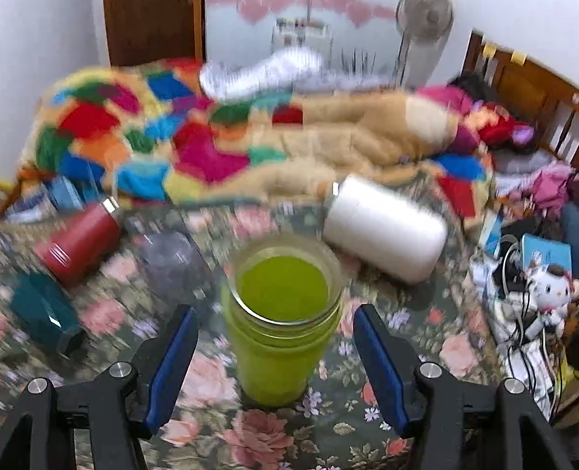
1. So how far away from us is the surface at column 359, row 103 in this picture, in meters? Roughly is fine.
approximately 0.71 m
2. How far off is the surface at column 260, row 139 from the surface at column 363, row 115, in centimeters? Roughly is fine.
approximately 27 cm
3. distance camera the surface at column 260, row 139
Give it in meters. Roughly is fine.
approximately 0.71 m
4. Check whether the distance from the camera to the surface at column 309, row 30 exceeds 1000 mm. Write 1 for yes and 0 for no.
1
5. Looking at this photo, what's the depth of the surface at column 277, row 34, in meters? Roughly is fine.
approximately 1.53 m
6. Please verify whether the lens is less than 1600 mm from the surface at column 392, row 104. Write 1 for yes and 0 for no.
1
